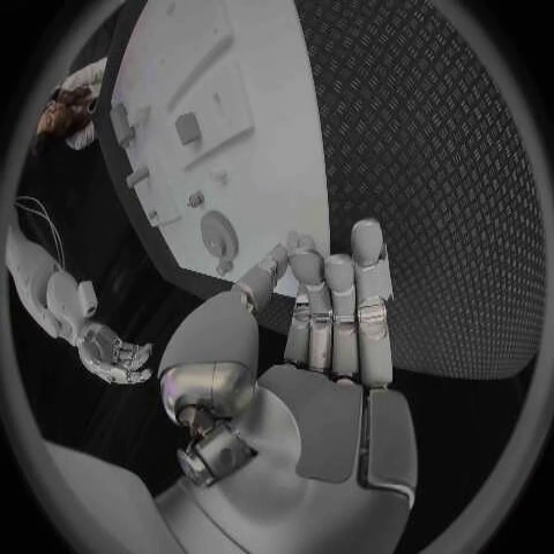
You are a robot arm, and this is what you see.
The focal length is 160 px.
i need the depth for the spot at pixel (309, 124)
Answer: 87 mm
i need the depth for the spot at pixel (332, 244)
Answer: 141 mm
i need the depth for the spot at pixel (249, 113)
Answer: 95 mm
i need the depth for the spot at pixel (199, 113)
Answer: 102 mm
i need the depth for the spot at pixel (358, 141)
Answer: 83 mm
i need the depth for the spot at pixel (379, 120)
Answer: 68 mm
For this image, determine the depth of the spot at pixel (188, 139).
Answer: 106 mm
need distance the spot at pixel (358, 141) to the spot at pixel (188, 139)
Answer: 139 mm
